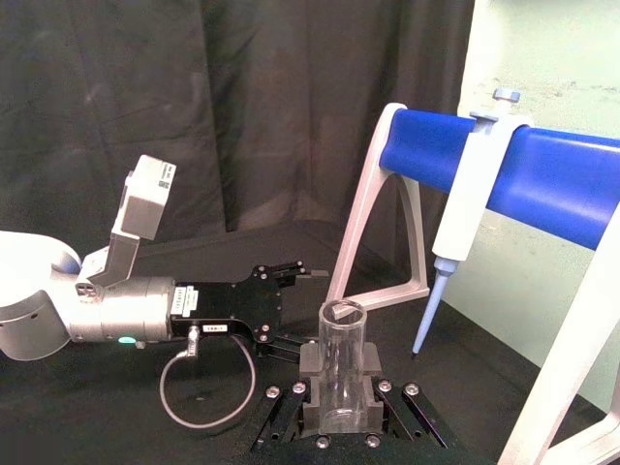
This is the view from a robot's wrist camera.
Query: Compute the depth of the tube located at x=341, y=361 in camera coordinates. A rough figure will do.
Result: around 139 millimetres
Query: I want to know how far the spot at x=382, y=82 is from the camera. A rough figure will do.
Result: around 765 millimetres
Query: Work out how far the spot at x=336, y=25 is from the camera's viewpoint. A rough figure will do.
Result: around 702 millimetres
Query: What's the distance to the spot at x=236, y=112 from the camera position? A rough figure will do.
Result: around 712 millimetres
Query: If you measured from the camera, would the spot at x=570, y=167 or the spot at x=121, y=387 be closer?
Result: the spot at x=570, y=167
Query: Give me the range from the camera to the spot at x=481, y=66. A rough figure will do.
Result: around 755 millimetres
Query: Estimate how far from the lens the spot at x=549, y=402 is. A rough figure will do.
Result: around 254 millimetres
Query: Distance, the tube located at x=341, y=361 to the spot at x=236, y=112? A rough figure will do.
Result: around 652 millimetres
